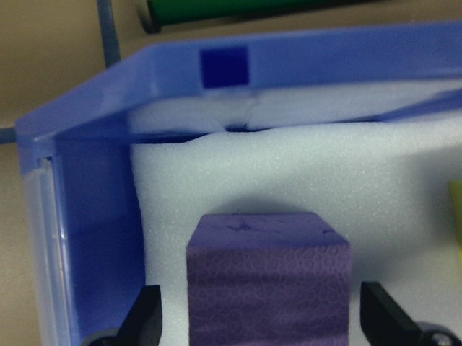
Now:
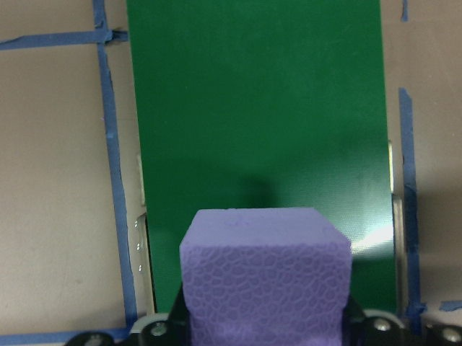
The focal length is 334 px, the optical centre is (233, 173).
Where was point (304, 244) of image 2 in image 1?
moved
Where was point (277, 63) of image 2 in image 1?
out of view
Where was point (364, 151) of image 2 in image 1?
out of view
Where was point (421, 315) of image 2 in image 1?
out of view
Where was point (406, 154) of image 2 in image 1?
out of view
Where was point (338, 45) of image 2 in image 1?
out of view
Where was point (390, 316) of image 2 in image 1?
on the gripper
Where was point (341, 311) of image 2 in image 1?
moved
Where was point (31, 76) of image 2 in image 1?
out of view
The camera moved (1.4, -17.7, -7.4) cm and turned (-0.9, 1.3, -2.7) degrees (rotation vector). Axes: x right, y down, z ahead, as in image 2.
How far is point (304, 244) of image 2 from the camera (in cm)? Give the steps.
Match in image 1: it moved, so can't triangulate
Depth ≈ 12.1 cm
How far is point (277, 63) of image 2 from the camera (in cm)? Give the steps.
Match in image 1: out of view, so can't triangulate
Depth ≈ 19.4 cm
